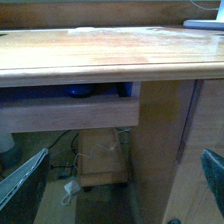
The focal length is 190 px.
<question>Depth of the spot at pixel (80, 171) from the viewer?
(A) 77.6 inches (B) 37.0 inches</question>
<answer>B</answer>
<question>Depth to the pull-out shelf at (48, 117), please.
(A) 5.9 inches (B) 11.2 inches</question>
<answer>B</answer>
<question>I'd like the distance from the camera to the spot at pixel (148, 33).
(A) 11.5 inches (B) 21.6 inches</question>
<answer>B</answer>
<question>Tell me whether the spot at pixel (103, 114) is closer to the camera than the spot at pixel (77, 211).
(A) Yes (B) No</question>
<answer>A</answer>
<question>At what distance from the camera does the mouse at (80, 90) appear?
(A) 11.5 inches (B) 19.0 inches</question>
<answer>A</answer>
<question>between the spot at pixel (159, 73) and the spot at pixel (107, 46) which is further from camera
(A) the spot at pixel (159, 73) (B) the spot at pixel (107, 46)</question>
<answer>B</answer>
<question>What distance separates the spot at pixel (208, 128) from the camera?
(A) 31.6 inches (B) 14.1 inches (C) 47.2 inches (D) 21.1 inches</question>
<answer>B</answer>
